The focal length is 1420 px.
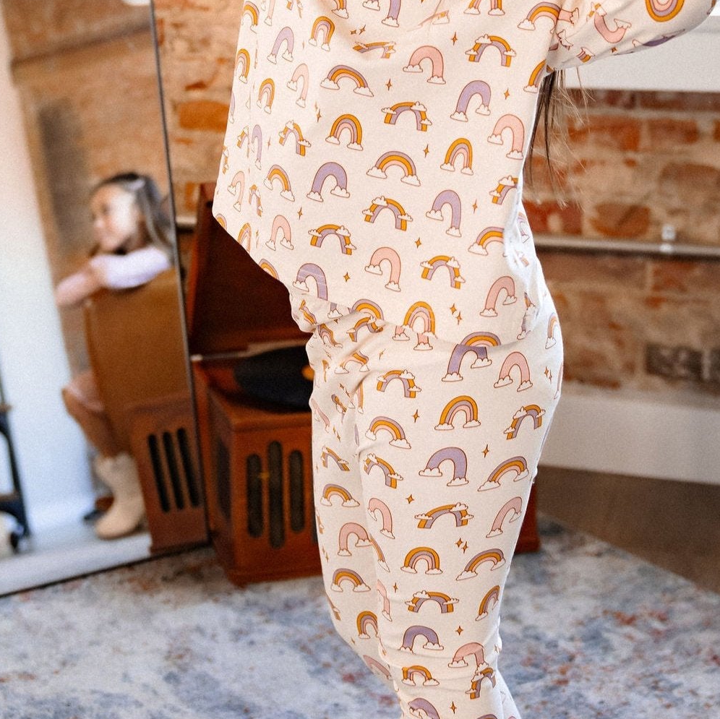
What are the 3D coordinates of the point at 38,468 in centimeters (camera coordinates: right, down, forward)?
(-54, 18, 237)

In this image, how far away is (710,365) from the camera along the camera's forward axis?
280 centimetres

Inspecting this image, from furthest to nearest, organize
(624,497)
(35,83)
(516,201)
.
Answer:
(624,497)
(35,83)
(516,201)

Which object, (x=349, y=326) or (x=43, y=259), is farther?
(x=43, y=259)

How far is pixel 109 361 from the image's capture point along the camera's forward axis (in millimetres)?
2443

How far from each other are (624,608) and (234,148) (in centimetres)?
121

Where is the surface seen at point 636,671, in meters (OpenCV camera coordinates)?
(0.39, 0.45, 2.11)

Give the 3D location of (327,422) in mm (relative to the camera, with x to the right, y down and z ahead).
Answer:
(-33, 61, 1386)

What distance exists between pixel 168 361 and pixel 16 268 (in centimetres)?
33

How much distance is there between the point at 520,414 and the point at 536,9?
1.19ft

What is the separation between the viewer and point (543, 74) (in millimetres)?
1272

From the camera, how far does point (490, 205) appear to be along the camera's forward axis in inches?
49.1

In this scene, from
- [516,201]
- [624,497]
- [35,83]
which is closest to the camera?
[516,201]

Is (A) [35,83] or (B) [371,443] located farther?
(A) [35,83]

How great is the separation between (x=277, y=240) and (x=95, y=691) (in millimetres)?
1006

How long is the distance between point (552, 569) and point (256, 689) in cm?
61

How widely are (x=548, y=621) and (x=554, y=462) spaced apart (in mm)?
728

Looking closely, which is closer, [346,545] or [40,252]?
[346,545]

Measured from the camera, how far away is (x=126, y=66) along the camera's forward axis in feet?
7.93

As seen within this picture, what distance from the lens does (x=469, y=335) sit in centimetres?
126

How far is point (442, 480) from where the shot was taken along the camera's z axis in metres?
1.29

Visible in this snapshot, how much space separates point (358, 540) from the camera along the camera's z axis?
1406 mm

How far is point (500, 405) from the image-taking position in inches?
50.9
